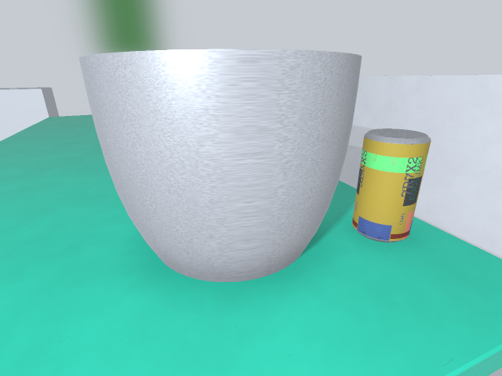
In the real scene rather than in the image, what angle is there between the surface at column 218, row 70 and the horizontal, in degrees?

Around 90°.

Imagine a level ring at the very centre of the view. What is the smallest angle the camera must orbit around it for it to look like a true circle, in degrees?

Around 68°.

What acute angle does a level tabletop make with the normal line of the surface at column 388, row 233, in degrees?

Around 0°.

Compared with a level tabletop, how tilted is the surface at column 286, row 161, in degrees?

Around 86°.

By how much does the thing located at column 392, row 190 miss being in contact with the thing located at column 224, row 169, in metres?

Around 0.028 m.

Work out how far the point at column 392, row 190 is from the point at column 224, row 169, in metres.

Around 0.202 m.

